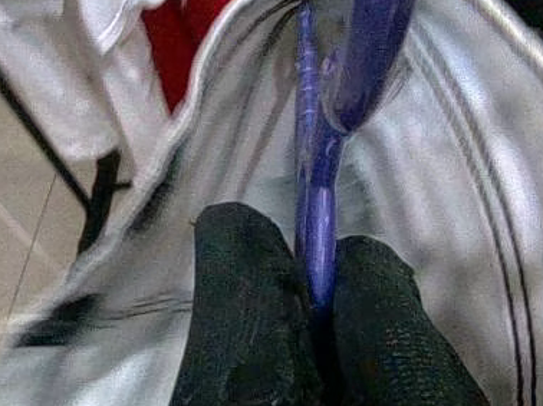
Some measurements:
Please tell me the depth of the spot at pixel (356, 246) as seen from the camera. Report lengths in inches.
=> 3.4
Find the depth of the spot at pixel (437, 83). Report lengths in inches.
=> 5.3
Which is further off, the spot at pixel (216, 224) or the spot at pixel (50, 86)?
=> spot at pixel (50, 86)
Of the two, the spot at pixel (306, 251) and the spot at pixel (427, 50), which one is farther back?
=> spot at pixel (427, 50)
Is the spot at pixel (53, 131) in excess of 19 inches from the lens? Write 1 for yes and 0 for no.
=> 1
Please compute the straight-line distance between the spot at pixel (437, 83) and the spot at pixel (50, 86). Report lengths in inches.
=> 26.9
